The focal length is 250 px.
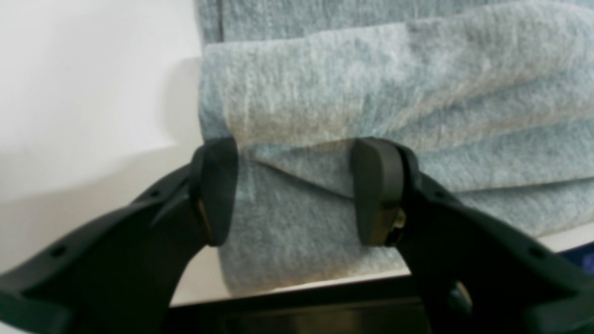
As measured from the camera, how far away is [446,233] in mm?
68

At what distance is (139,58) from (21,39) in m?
0.058

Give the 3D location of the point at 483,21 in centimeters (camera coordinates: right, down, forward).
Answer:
(7.5, -6.1, 10.3)

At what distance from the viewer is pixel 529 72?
0.348 feet

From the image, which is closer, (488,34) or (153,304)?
(153,304)

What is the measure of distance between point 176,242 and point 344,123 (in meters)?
0.079

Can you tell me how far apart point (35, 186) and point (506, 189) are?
239 millimetres

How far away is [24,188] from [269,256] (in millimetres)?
140

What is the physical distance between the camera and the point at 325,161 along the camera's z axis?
11.0 centimetres

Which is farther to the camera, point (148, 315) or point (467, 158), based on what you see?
point (467, 158)

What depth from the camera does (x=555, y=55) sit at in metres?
0.103

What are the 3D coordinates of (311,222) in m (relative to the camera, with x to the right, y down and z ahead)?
(0.004, 0.024, 0.115)

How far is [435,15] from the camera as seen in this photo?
10.8 centimetres

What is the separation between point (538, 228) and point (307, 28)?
140 mm

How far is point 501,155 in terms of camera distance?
0.111 meters

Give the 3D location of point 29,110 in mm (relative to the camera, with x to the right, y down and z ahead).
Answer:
(-135, -30, 122)

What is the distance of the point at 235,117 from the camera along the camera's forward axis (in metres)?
0.104

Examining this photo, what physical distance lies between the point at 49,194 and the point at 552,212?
0.831 feet

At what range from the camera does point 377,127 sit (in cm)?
11.0

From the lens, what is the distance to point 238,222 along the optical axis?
113 millimetres

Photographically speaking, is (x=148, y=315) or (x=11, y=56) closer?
(x=148, y=315)
